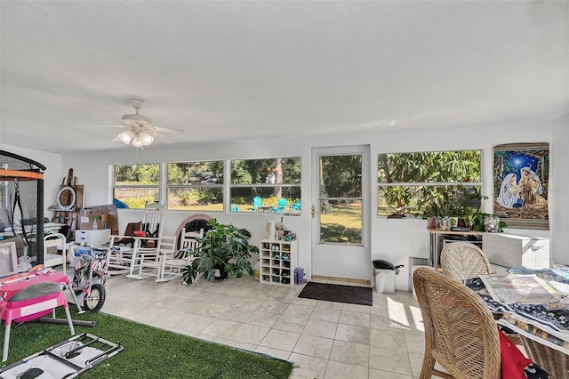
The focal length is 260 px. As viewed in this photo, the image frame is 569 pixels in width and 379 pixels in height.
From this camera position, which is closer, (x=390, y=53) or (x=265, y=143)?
(x=390, y=53)

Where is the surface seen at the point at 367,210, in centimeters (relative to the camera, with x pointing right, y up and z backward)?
(129, -32, -404)

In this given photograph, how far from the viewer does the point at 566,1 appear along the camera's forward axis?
1228 millimetres

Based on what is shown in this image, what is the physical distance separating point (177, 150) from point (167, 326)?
3346 millimetres

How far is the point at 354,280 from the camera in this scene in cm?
404

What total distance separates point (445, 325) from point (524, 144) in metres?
3.18

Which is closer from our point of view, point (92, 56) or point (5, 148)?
point (92, 56)

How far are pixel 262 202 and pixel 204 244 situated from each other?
1.19 m

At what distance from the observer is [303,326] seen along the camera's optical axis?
271 centimetres

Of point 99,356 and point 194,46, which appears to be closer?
point 194,46

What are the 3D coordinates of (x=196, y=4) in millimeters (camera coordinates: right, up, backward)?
(-426, 892, -1252)

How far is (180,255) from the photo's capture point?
4.37 metres

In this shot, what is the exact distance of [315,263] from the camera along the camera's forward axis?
4258mm

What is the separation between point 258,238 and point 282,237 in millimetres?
627

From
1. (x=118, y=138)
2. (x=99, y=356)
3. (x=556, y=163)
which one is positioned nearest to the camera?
(x=99, y=356)

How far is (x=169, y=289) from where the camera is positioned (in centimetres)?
373

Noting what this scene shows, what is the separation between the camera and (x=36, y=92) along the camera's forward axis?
7.63 feet

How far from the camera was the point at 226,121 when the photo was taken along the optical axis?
3279 mm

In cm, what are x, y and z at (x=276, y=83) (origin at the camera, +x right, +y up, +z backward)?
(-6, 88, -215)

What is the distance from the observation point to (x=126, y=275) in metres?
4.31

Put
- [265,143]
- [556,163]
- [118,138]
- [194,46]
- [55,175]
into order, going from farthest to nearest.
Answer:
[55,175] → [265,143] → [556,163] → [118,138] → [194,46]

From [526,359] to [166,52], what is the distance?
2499 millimetres

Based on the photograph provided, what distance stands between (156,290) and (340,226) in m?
2.89
